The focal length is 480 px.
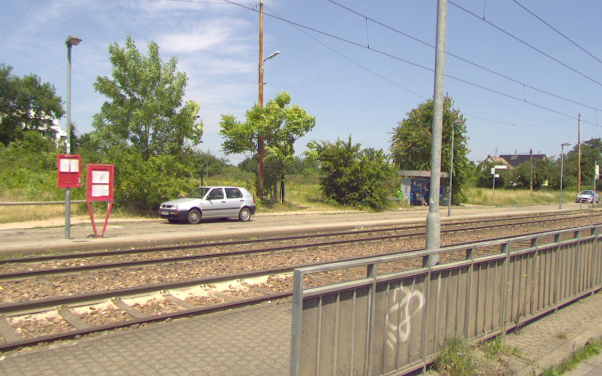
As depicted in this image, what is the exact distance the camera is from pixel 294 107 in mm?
26939

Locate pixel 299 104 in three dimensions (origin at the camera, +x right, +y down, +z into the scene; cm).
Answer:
(-10, -457, 2749)

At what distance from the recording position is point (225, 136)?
26462 mm

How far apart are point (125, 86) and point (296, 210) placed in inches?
416

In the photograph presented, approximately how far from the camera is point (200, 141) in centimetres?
2122

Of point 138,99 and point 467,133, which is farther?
point 467,133

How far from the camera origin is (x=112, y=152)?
1830 cm

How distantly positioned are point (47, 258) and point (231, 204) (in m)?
10.3

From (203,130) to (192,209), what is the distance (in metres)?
4.84

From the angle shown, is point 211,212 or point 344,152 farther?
point 344,152

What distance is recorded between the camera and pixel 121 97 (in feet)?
69.5

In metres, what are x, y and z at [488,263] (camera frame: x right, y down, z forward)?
(3.32, 1.30, 8.89)

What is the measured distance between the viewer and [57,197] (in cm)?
2072

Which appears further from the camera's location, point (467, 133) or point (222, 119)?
point (467, 133)

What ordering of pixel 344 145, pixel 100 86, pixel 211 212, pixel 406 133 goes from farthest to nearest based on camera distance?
pixel 406 133 > pixel 344 145 > pixel 100 86 > pixel 211 212

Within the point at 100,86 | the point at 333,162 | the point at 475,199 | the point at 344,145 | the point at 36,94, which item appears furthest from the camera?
the point at 36,94

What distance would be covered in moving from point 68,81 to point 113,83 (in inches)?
380

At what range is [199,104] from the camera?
2247cm

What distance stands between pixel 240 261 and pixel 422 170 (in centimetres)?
2618

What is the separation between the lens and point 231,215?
62.4ft

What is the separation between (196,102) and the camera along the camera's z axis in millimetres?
22647

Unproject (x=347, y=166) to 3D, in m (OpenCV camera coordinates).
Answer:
(2.89, -1.30, 31.04)

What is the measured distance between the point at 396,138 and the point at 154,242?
1230 inches
